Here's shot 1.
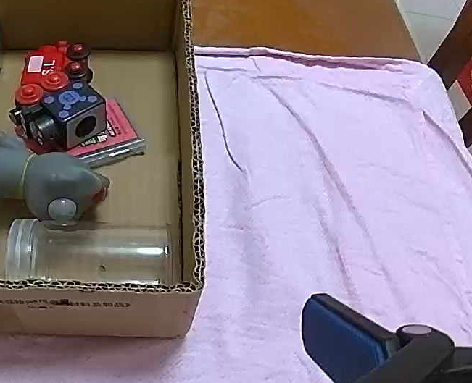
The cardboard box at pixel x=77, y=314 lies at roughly 10.6 inches from the camera.
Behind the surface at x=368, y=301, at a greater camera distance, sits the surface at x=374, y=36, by 6.5 inches.
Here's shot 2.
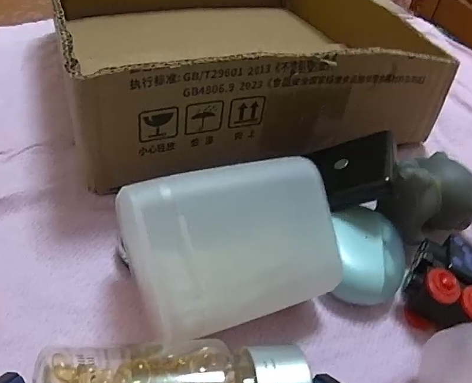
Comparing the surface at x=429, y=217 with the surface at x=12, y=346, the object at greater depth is the surface at x=429, y=217.
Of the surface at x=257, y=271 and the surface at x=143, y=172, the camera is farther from the surface at x=143, y=172.
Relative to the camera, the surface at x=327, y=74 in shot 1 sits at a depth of 18.3 inches.
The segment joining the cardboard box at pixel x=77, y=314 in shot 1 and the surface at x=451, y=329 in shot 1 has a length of 9.8 inches.
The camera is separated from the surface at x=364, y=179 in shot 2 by 8.3 inches.
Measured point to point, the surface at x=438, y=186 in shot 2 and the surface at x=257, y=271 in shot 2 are 4.9 inches apart.
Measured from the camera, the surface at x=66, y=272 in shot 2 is 7.6 inches away.
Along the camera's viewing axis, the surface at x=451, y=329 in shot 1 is 13.7 inches out.
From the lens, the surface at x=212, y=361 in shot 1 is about 12.4 inches away.
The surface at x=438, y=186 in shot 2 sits 8.9 inches from the camera.
